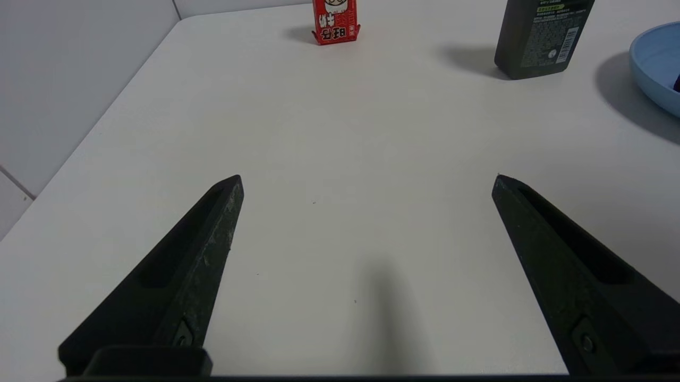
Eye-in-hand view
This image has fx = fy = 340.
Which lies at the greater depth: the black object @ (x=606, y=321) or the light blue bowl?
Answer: light blue bowl
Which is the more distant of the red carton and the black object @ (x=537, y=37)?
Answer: red carton
